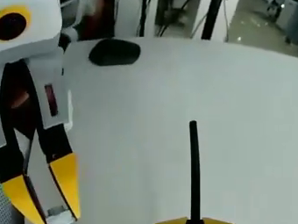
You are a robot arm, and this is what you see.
Between point (253, 143) and point (172, 54), which is further from where the shot was taken?
point (172, 54)
What's the depth to point (244, 72)? In centimetres, please. Number only.
35.8
Tell me the distance between the camera and point (278, 57). In centimetres, please. Number only.
43.9
Please compute the straight-line distance between point (253, 143) and point (172, 54). In centimetres, please. Number only.
23.9
Does point (59, 76) fall at a range of less than 9 cm from the camera?
no
Using depth, how far is point (59, 76) from point (244, 72)? In centimetres, please. Number only.
36.1
